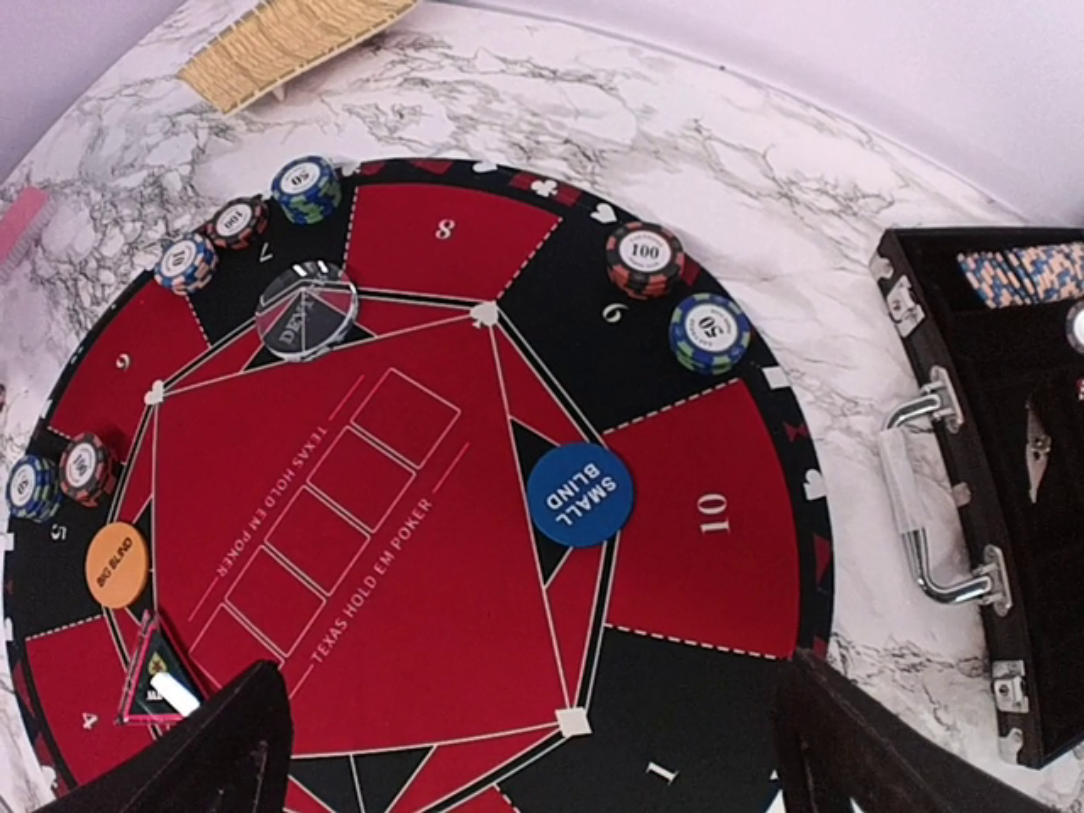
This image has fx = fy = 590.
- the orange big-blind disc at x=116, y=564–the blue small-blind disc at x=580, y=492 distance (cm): 25.4
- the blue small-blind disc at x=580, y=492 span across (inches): 1.9
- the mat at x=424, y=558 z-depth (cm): 25.7
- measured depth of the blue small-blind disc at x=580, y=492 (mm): 261
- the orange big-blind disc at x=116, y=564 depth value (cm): 25.8
